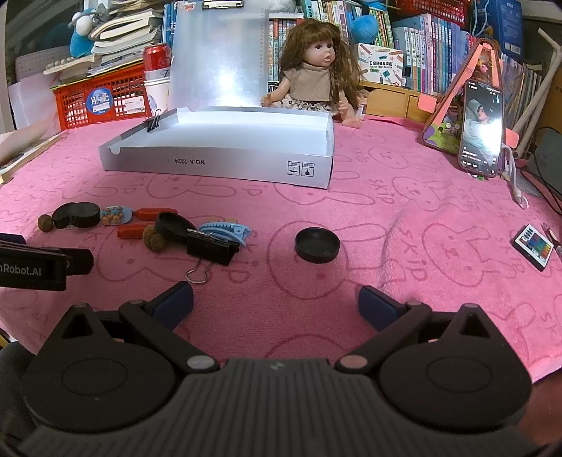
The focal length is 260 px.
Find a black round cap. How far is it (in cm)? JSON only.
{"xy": [317, 245], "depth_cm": 19.3}
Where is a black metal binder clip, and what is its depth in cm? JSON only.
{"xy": [203, 246], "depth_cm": 17.6}
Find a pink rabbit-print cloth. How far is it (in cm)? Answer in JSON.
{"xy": [422, 230], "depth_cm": 21.9}
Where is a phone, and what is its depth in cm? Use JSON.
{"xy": [483, 115], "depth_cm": 31.6}
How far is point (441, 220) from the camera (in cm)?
23.4
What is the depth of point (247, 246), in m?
0.20
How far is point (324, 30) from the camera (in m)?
0.41
